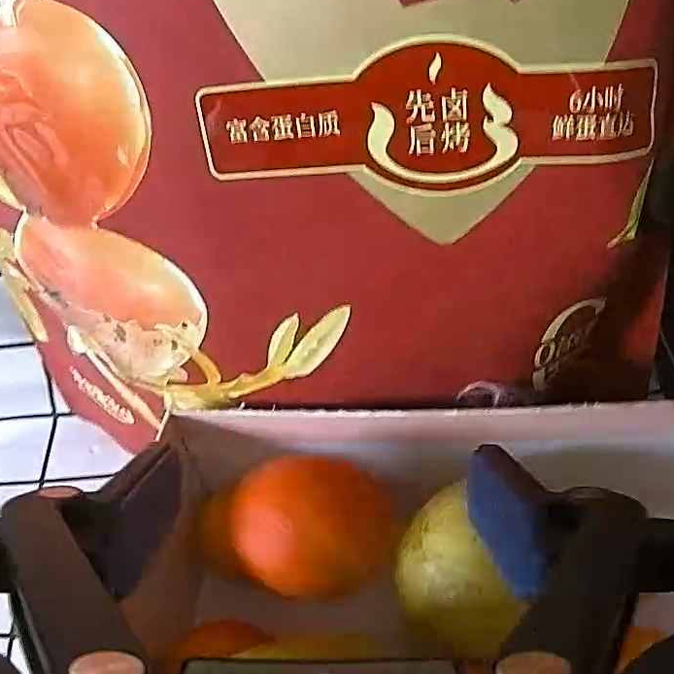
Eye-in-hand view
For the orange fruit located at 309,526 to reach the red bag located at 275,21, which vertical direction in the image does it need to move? Up.
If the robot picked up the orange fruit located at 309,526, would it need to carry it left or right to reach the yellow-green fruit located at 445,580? Right.
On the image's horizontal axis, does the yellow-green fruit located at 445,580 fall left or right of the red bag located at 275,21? Right.
